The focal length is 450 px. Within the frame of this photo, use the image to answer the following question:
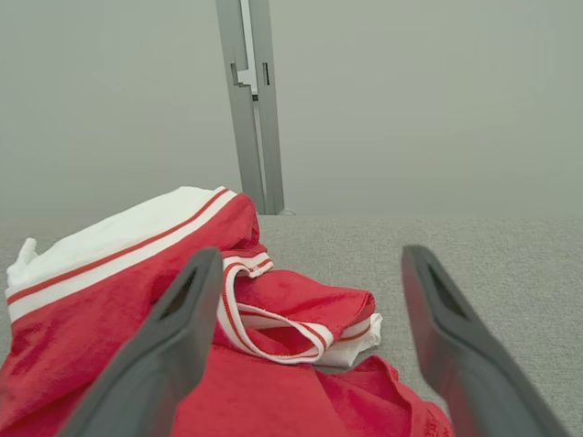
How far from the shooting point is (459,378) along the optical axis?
76 millimetres

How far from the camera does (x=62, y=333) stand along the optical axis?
231mm

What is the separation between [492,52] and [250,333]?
1.981 ft

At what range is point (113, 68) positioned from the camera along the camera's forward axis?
2.497 feet

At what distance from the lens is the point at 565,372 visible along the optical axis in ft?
0.904

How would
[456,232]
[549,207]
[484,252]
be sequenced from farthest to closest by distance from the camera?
1. [549,207]
2. [456,232]
3. [484,252]

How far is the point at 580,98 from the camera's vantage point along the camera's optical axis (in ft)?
2.203

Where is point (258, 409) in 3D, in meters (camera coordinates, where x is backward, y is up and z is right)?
(-0.221, -0.094, -0.016)

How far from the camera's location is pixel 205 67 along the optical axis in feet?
2.424

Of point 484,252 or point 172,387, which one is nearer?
point 172,387

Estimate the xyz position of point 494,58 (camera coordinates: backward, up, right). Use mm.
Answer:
(-666, 237, 301)

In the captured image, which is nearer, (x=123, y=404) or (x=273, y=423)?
(x=123, y=404)

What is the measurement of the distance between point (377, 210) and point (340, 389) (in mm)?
573

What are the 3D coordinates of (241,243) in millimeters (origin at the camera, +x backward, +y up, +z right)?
(-313, -17, -34)

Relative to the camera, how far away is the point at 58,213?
35.65 inches

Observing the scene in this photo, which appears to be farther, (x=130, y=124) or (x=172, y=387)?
(x=130, y=124)

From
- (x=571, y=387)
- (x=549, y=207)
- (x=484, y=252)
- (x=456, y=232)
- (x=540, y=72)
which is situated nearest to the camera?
(x=571, y=387)

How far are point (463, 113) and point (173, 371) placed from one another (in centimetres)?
71.5

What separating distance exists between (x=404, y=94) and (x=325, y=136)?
0.462 ft

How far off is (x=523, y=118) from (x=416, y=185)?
7.51 inches

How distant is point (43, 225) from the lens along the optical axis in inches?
21.00

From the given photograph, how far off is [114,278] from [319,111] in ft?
1.799

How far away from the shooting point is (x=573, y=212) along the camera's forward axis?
746 millimetres
